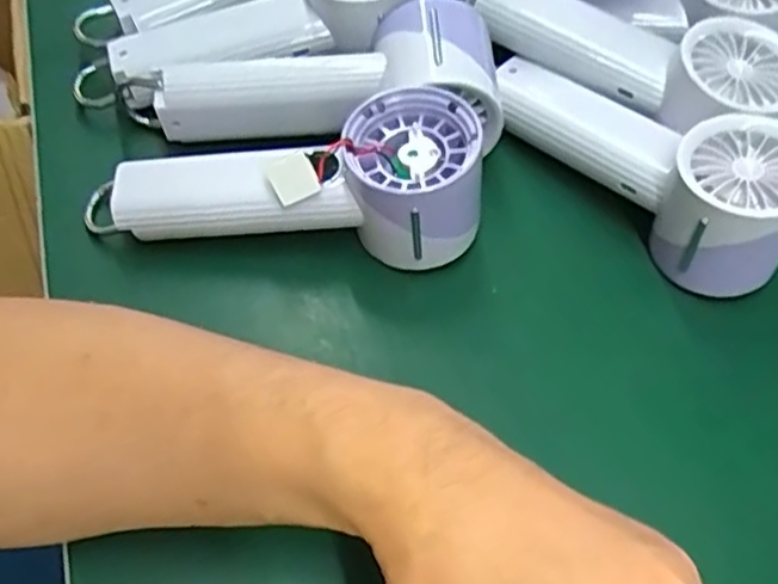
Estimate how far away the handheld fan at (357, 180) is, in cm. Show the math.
Opposite edges: (93, 195), (482, 193)
True span ≈ 18.9 cm
Span in the image = √((482 − 93)² + (195 − 193)²) = 389 px
Focal length ≈ 750 px
Depth = focal length × true span / span in the image = 750 × 18.9 / 389 = 36.4 cm
